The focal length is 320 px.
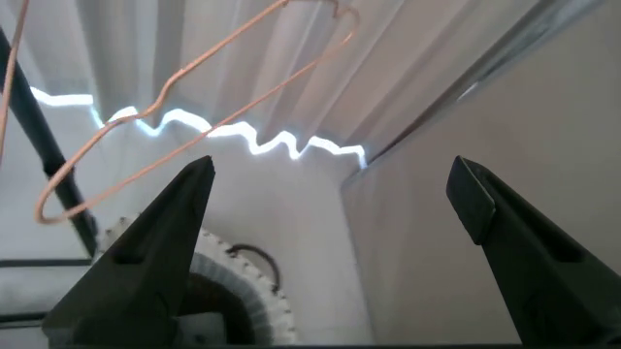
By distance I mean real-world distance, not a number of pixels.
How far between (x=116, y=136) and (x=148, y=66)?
33.3cm

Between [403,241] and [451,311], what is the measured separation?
280 mm

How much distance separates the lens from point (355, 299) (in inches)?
49.54

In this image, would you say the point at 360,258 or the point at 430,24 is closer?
the point at 430,24

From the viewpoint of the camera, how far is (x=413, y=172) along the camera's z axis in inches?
46.27

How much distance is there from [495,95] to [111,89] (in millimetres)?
1279

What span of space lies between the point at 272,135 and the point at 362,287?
76.0cm

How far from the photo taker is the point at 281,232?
1.276 meters

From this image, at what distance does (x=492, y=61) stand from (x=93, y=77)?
1.364m

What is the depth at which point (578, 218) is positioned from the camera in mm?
718

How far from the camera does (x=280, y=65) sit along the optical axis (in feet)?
3.555

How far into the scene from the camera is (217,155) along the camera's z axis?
1.319 m

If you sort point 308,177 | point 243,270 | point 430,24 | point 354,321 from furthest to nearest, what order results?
point 308,177, point 354,321, point 430,24, point 243,270

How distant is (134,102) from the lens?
119.4 centimetres

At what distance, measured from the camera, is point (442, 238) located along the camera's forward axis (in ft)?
3.337

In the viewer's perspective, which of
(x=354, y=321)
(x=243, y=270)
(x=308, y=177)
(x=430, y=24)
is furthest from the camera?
(x=308, y=177)

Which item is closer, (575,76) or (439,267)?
(575,76)

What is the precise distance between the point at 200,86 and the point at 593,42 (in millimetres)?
1175

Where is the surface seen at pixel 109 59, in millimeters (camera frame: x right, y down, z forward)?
(-646, -375, 1004)

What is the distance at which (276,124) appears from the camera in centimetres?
136.1

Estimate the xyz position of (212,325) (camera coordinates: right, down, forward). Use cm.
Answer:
(-30.4, 47.6, 98.4)

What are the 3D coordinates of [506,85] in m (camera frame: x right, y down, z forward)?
(0.583, -0.263, 0.910)
